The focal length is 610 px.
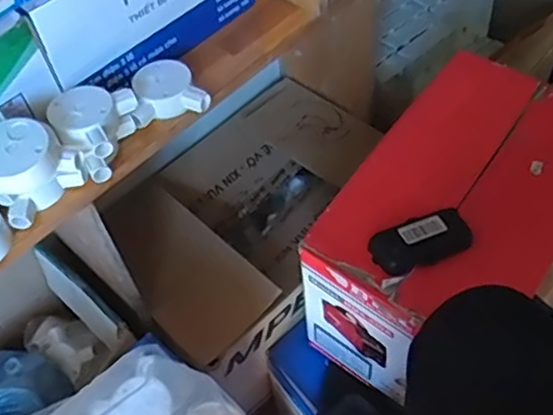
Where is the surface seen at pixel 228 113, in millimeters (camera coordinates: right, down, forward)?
(-84, -164, 1061)

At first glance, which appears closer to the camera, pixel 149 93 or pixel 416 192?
pixel 149 93

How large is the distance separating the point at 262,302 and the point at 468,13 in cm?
80.3

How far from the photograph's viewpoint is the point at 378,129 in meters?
1.04

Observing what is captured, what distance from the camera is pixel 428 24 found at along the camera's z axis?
1.22m

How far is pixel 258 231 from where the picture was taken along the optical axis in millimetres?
1044

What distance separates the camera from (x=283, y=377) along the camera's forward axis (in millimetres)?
882

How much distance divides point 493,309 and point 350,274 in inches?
8.37

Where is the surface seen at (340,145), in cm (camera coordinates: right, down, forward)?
(10.5, -10.3, 99.8)

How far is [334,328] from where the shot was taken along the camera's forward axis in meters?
0.78

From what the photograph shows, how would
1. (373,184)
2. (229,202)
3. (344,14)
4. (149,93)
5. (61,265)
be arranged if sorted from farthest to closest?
1. (229,202)
2. (344,14)
3. (61,265)
4. (373,184)
5. (149,93)

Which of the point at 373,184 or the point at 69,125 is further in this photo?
the point at 373,184

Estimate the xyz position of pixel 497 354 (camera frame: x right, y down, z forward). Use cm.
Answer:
(16.4, 10.9, 44.9)

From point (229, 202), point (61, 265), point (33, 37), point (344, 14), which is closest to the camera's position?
point (33, 37)

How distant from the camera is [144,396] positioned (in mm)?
651

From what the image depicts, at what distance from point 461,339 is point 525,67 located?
0.92 m

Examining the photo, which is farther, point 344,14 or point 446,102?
point 344,14

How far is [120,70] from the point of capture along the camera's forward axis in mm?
684

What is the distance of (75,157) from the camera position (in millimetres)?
593

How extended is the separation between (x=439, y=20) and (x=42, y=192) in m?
0.92

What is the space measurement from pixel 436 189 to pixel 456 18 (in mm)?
632

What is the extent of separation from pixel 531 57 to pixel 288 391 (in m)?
0.81

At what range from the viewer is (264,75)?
1.13m
